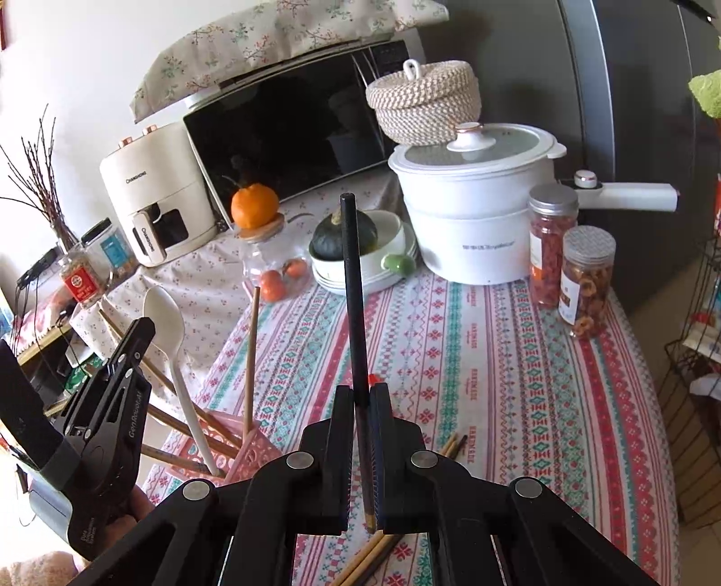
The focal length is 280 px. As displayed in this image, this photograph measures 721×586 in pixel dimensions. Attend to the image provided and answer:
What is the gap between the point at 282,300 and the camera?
575 mm

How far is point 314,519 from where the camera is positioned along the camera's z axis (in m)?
0.065

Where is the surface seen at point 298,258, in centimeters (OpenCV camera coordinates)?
(-11.8, -8.2, 61.2)

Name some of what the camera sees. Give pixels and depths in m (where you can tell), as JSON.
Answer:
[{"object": "wooden chopsticks", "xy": [249, 355]}, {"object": "black chopstick", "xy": [350, 289]}, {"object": "pink basket", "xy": [253, 450], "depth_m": 0.249}, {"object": "white bowl", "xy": [372, 264], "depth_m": 0.471}, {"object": "white spoon", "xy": [164, 316], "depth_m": 0.233}, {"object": "table", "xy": [496, 360], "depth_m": 0.355}]

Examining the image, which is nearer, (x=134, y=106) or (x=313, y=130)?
(x=134, y=106)

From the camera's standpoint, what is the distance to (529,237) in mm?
378

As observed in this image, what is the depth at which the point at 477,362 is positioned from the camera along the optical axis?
0.363 meters

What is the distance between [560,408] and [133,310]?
0.866 meters

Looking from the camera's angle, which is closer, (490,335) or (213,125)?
(490,335)

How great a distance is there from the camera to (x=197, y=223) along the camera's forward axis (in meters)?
0.669

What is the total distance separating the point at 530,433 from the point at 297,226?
1.577 ft

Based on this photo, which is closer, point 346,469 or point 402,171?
point 346,469

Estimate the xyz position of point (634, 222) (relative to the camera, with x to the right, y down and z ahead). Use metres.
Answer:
(0.534, -0.158, 0.478)

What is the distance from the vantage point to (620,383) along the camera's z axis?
0.878ft

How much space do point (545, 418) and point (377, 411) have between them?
0.264m

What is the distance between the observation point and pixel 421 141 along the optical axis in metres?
0.443

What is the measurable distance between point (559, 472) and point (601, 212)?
45.7cm

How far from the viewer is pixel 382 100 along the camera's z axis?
0.411 meters
